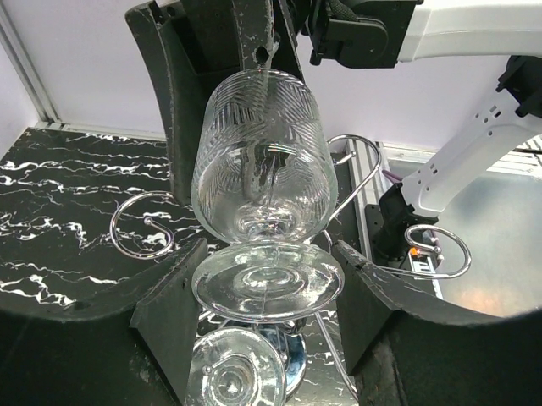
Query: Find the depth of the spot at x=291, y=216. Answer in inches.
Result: roughly 5.6 in
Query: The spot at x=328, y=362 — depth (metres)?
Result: roughly 0.499 m
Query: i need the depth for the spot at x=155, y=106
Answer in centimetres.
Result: roughly 77.5 cm
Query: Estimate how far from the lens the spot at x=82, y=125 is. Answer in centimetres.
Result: roughly 77.8 cm
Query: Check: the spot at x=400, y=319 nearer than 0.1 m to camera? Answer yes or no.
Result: yes
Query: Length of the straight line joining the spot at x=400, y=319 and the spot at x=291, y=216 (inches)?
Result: roughly 3.1 in
